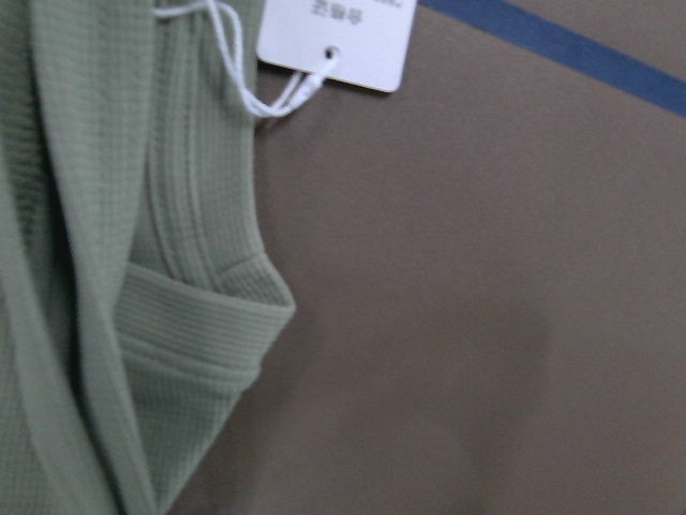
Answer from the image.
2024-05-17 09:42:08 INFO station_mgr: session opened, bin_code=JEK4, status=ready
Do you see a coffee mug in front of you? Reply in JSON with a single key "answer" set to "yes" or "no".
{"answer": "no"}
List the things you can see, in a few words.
Green ribbed garment, white tag with string, brown surface, blue stripe
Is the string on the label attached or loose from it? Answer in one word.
Attached
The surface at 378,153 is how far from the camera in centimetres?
About 14.2 centimetres
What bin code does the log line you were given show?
The bin code is JEK4
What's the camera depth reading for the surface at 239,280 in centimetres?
About 13.5 centimetres
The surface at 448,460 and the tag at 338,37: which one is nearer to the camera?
The tag at 338,37
